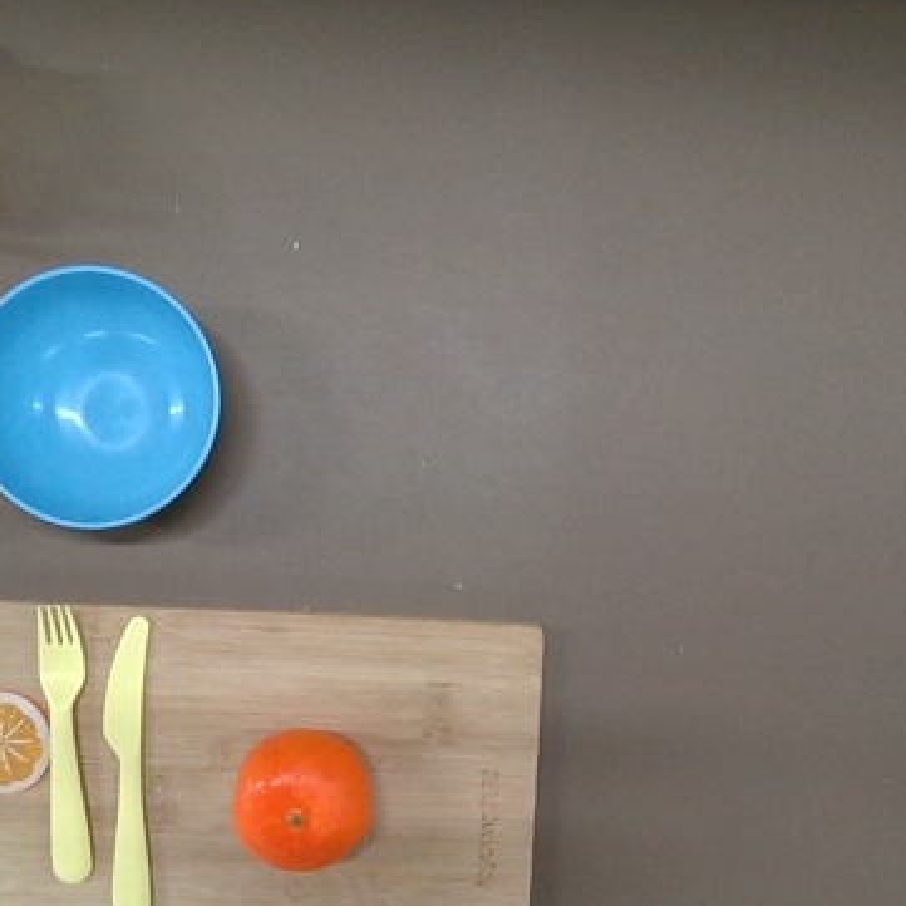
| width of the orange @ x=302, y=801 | 2.8 inches |
